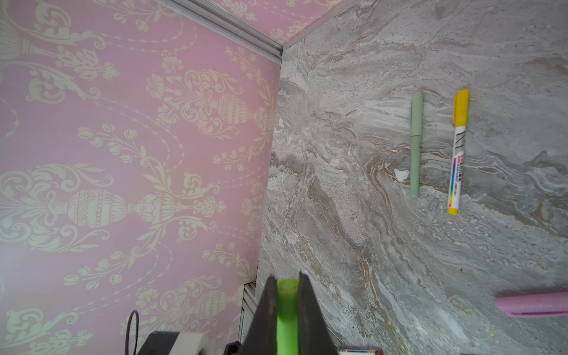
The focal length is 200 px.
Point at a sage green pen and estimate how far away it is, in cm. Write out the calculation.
Location: (417, 98)
Edges: (414, 197), (416, 92)
Apparent size = √((416 - 414)² + (197 - 92)²) = 105 px
Actual size ≈ 13.8 cm
Distance = focal length · actual size / apparent size = 200 · 13.8 / 105 = 26.3 cm
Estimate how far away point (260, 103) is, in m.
0.65
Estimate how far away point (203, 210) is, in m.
0.57
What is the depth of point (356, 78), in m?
0.38
